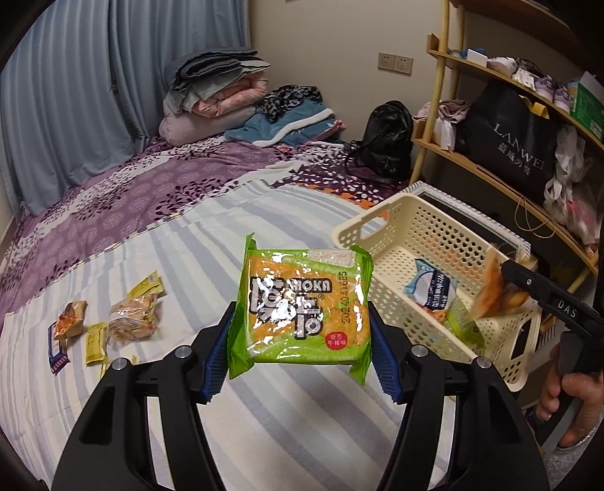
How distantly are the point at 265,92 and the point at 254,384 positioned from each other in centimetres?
139.6

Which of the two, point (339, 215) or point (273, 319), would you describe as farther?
point (339, 215)

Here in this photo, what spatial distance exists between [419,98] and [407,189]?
0.544 metres

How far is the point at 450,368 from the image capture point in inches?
2.54

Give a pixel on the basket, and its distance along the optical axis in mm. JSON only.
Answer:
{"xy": [427, 241], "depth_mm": 352}

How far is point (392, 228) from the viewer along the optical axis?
369mm

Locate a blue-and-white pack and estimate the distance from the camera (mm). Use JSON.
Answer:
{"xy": [430, 287], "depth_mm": 243}

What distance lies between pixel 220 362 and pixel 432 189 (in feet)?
2.394

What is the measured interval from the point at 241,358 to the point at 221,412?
19.4 cm

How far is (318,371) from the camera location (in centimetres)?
24.7

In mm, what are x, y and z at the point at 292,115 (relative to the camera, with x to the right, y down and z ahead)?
(-38, -690, 1077)

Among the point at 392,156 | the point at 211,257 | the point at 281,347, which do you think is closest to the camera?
the point at 281,347

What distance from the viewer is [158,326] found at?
287 mm

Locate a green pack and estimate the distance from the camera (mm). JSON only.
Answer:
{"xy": [302, 306], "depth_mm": 100}

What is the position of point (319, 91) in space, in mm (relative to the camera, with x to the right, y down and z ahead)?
(112, -894, 1117)

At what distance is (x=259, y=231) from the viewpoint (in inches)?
17.80

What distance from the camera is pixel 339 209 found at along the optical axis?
0.498 meters

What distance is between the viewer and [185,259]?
402mm

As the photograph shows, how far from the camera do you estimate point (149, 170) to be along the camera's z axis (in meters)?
0.909

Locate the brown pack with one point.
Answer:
[491, 291]

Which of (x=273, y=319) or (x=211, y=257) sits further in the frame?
(x=211, y=257)
